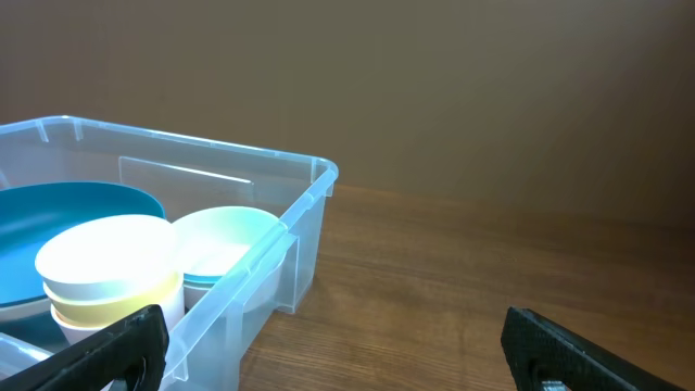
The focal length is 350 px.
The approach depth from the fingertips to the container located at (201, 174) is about 30.7 cm.
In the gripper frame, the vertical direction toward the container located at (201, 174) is down.
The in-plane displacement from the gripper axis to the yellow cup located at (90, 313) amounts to 14.5 cm to the left and 7.3 cm down.
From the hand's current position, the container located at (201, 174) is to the left.
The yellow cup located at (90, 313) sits 18.0 cm from the gripper's fingertips.
